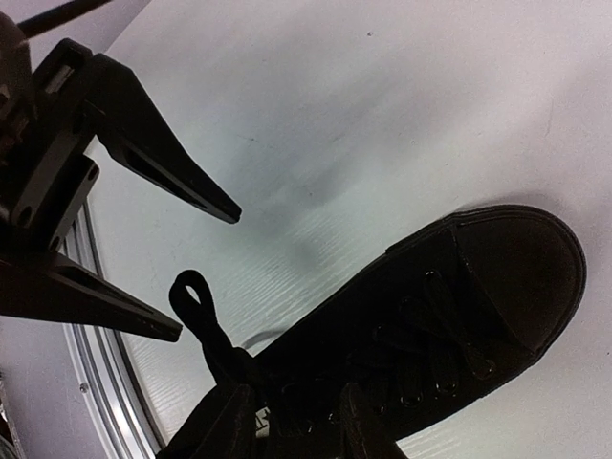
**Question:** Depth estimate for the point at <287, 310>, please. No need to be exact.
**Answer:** I'd estimate 0.20 meters.

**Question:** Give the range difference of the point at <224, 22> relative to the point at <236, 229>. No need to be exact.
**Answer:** The point at <224, 22> is farther by 0.05 meters.

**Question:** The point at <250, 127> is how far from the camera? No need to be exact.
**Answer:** Depth: 0.24 meters.

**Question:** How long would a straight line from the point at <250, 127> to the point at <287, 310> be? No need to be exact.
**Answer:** I get 0.14 meters.

